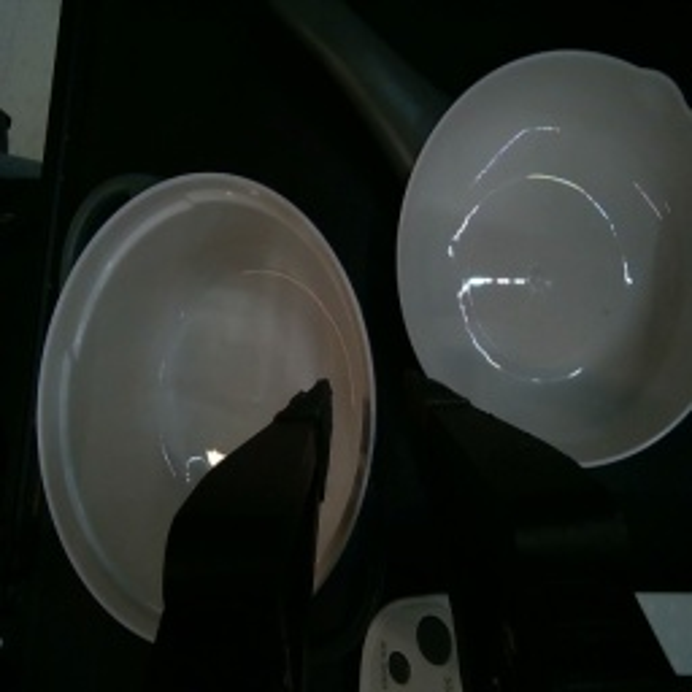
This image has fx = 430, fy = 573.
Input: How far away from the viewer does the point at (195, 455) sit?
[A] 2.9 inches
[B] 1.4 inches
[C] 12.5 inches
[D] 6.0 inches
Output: [D]
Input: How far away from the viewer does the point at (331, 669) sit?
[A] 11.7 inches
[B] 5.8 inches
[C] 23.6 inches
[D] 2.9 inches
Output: [B]
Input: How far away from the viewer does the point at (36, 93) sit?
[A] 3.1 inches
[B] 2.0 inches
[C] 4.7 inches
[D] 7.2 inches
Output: [D]
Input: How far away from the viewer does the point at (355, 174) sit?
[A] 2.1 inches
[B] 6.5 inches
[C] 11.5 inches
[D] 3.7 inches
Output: [B]
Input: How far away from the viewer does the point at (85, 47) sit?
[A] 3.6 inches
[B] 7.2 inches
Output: [B]
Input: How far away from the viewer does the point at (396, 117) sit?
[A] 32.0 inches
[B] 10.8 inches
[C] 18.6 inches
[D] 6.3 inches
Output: [D]
